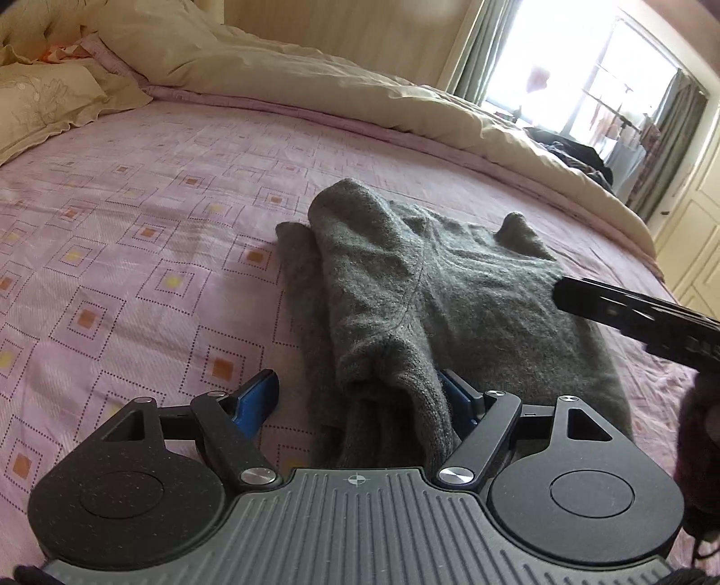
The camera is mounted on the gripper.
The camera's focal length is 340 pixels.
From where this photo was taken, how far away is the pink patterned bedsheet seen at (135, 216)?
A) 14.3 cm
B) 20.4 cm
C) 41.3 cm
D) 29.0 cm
B)
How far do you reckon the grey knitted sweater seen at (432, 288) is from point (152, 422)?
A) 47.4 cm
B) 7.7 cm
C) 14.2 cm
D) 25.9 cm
C)
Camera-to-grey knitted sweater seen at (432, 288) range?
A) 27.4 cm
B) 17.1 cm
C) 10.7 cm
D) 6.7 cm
B)
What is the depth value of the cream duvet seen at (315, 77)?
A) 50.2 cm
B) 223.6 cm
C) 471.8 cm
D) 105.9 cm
A)
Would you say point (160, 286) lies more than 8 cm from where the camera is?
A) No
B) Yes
B)
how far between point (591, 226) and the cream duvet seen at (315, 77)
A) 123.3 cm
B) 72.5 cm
B)
